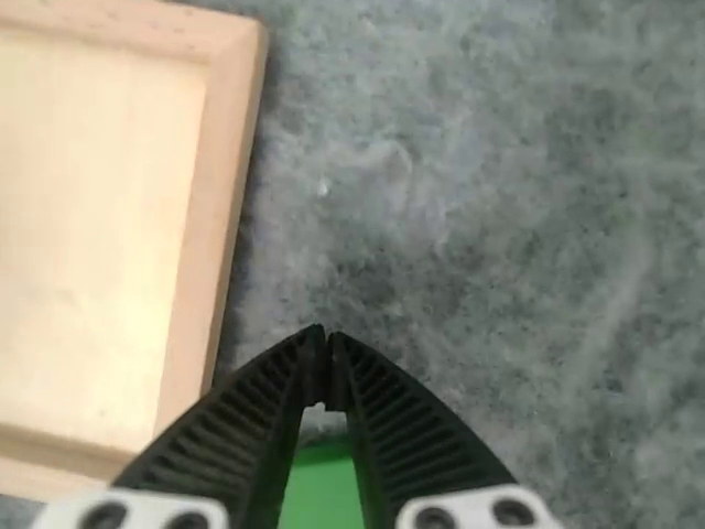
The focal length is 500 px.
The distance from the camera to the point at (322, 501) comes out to 118 mm.
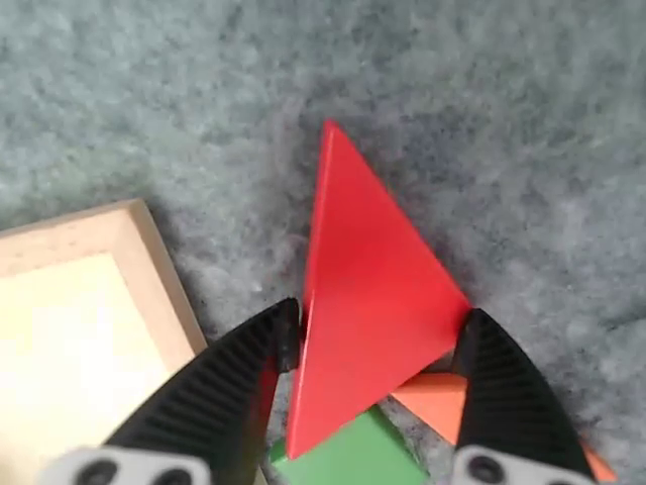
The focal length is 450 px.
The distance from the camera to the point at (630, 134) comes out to 101 mm.
